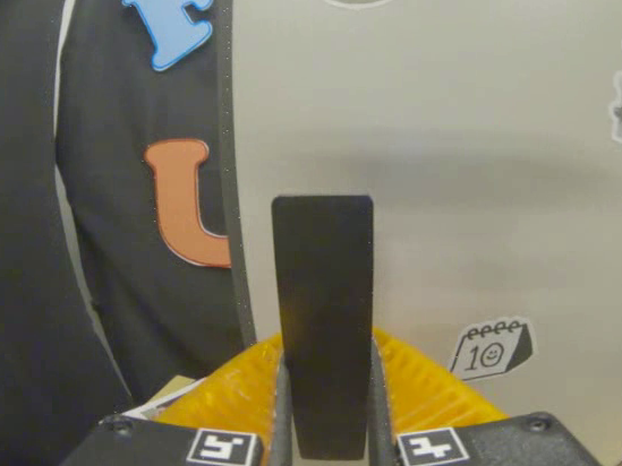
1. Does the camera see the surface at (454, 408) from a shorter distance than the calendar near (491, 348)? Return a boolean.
True
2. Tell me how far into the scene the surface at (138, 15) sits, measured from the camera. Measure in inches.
29 inches
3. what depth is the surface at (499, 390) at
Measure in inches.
7 inches
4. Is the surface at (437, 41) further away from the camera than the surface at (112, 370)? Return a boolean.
False
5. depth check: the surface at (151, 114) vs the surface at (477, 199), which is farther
The surface at (151, 114)
